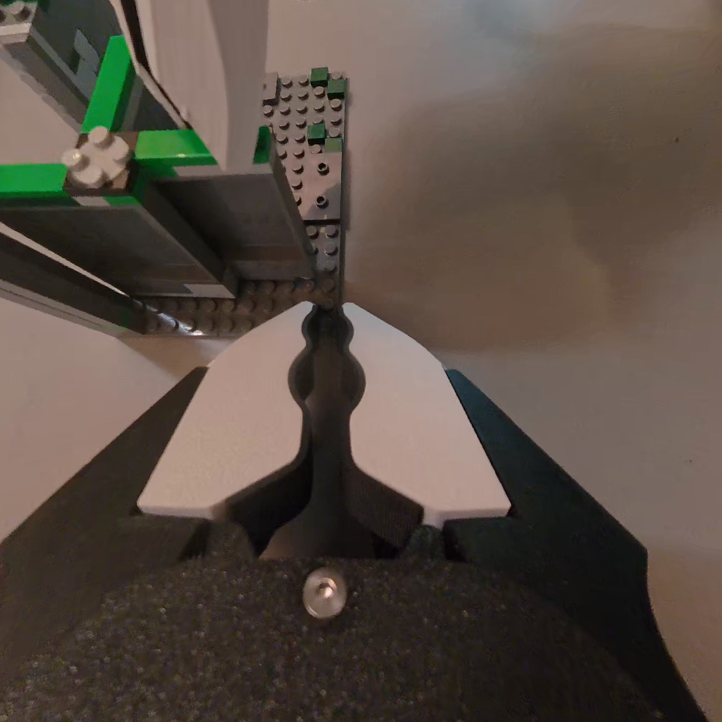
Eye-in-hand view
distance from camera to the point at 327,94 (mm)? Seen from the camera, the point at 327,94 lies at a depth of 165 mm.
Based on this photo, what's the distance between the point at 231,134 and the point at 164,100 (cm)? The estimated distance from the point at 164,100 to the point at 231,134 is 2.6 cm.
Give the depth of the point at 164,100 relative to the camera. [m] The z-distance from the camera to the point at 164,100 is 0.076 m.
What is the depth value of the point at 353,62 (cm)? The point at 353,62 has a depth from the camera of 17.1 cm.
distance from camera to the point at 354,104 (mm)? Along the camera's viewing axis, the point at 354,104 is 167 mm out.
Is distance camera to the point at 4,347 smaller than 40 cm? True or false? True.
